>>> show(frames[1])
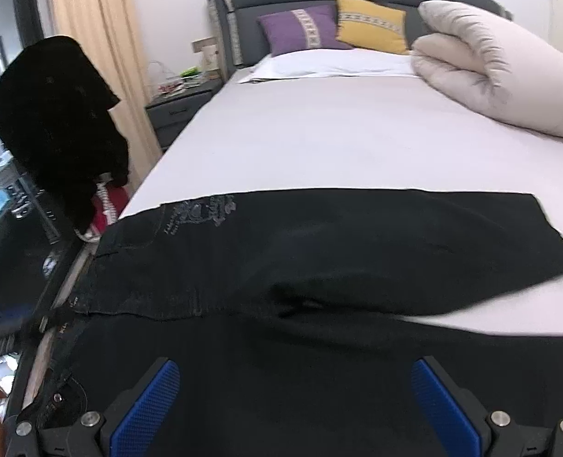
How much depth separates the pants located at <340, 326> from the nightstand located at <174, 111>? 1433 millimetres
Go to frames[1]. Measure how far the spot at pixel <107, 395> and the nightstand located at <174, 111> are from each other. 1813 millimetres
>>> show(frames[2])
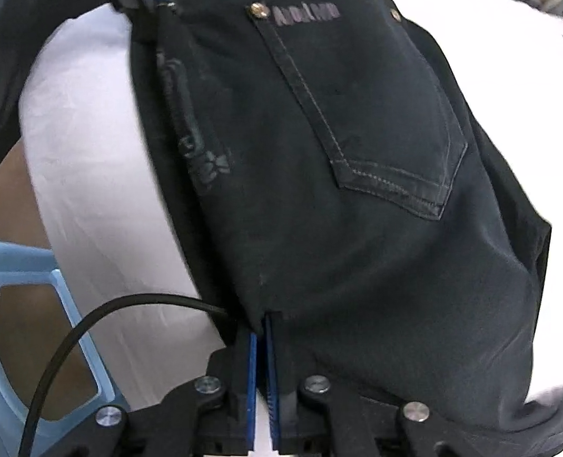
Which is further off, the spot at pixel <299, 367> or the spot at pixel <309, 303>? the spot at pixel <309, 303>
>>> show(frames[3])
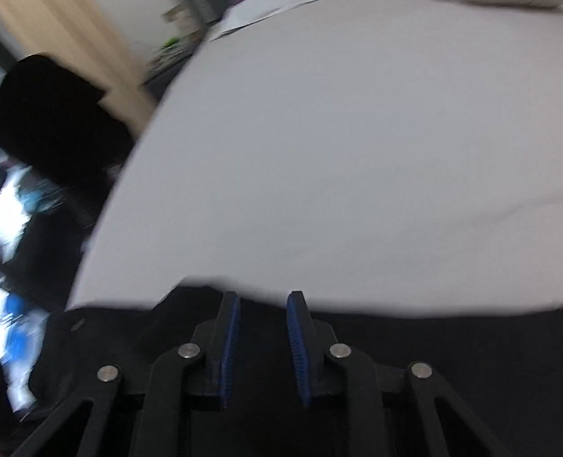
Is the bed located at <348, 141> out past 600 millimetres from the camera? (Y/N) N
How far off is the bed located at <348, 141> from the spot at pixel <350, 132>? 15 millimetres
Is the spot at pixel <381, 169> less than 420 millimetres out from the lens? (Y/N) Y
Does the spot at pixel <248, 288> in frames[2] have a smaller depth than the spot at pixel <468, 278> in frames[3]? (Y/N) Y
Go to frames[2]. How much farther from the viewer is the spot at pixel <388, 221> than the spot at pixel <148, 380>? 46 millimetres
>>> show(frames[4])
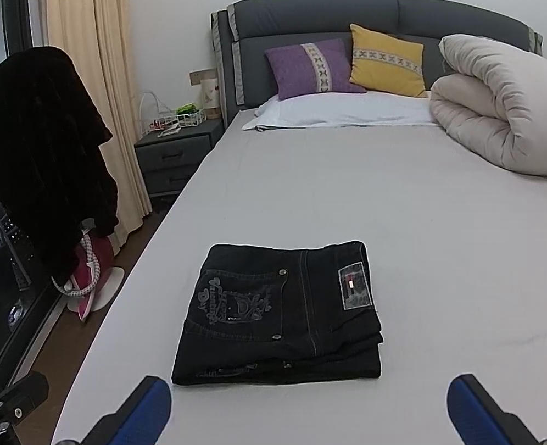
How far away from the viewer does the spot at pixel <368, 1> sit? 1682 millimetres
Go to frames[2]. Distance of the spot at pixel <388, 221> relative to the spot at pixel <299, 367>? 96 millimetres
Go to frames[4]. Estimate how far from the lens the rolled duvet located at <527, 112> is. 788 millimetres
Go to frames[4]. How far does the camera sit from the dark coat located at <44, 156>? 1107 millimetres
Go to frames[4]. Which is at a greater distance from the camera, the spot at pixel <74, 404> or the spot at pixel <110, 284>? the spot at pixel <110, 284>
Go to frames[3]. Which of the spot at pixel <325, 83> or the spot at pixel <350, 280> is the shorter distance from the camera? the spot at pixel <350, 280>
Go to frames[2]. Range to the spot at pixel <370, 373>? 138 millimetres
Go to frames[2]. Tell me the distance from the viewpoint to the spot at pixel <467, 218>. 183 millimetres
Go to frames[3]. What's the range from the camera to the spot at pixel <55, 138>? 885 millimetres
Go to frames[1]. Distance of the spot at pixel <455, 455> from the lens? 52 millimetres
